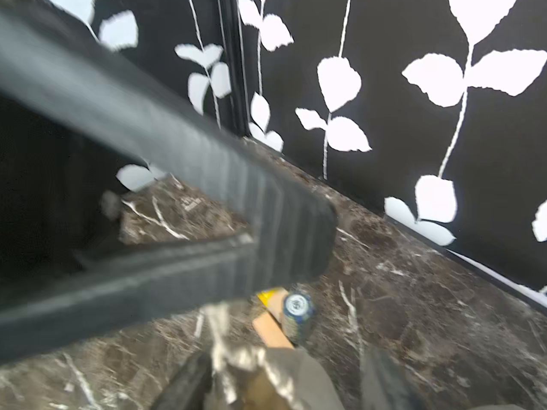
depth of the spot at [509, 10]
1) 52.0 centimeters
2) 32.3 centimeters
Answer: 2
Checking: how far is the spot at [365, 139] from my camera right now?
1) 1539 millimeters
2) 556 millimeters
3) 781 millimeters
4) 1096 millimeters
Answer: 2
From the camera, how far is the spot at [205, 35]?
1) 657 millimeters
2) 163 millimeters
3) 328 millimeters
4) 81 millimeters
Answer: 1
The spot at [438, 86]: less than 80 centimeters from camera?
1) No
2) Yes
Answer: 2
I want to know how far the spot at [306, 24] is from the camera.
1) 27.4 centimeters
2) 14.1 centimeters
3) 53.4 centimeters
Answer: 3
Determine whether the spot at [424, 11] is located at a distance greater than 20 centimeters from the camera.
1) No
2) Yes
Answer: 2
